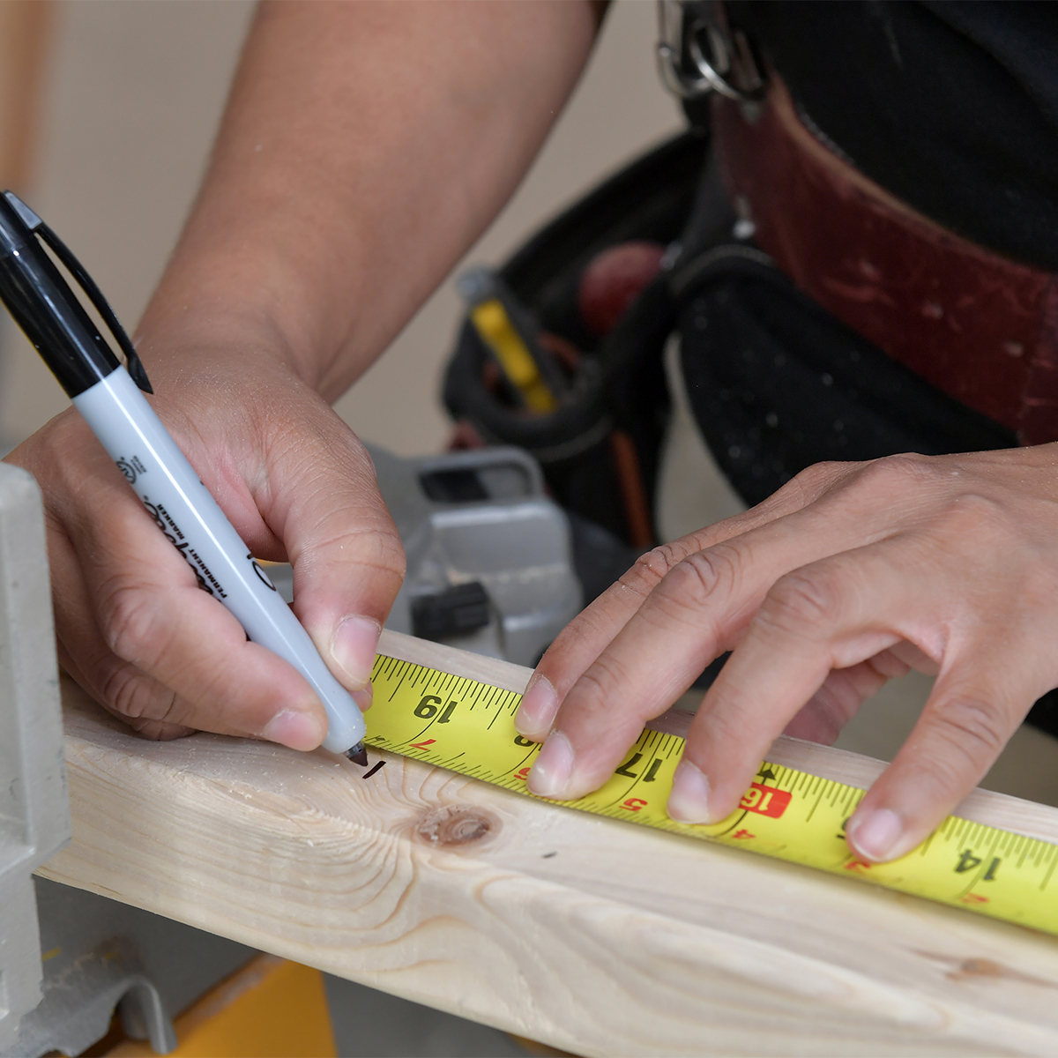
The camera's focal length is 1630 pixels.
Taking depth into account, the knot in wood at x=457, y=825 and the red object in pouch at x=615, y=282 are 0.356 m apart.
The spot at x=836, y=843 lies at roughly 0.327 m from the camera.
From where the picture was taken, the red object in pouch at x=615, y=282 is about 0.650 m away.
